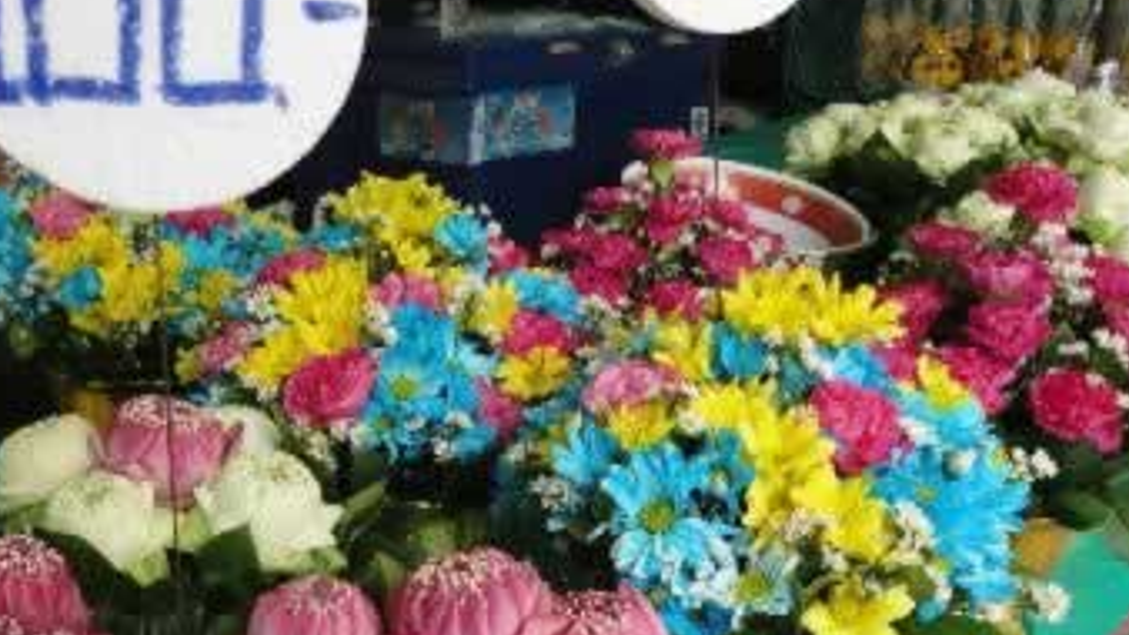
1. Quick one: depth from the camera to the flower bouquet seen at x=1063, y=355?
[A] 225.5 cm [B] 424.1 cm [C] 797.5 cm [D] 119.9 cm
D
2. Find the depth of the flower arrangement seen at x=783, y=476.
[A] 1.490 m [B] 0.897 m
B
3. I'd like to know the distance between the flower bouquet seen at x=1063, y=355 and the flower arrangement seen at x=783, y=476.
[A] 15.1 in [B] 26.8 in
A
